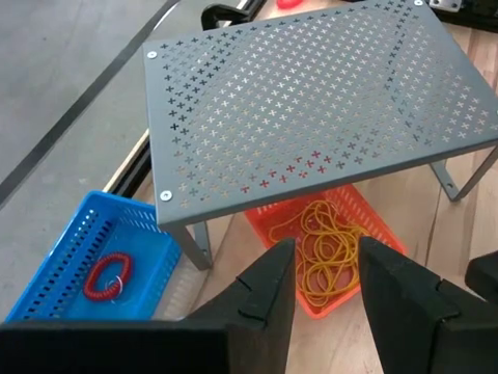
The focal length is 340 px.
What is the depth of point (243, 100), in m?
0.308
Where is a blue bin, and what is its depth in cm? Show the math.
Pixel: (88, 270)
Edge pixels: (54, 247), (154, 312)
Size in the image = √((154 − 54)² + (312 − 247)²) = 119 px
Actual size ≈ 11.6 cm
Distance from the camera = focal length × actual size ÷ size in the image = 340 × 11.6 ÷ 119 = 33.1 cm
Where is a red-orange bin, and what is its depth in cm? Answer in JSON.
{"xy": [322, 256], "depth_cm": 36.5}
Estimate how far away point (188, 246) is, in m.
0.312
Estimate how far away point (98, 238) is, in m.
0.372
